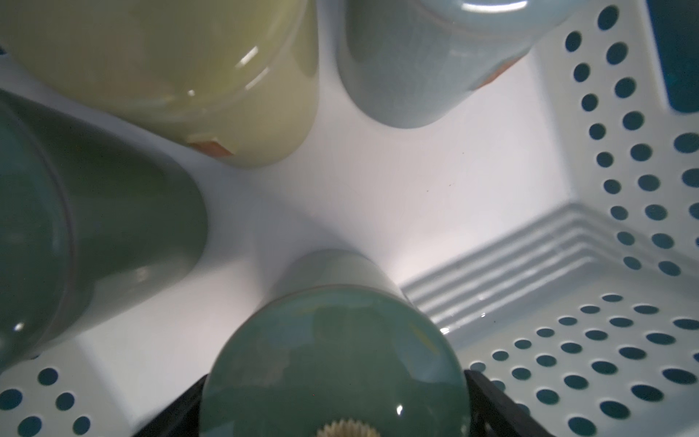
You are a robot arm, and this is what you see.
What's the depth to the surface at 380,29?
=> 3.0 in
What distance is the surface at 626,156 from the camera at?
=> 4.9 in
Please give distance of the surface at 133,323 from the surface at 441,265.
=> 7.4 in
How far from the camera would you say the surface at 457,299 is?
=> 6.2 in
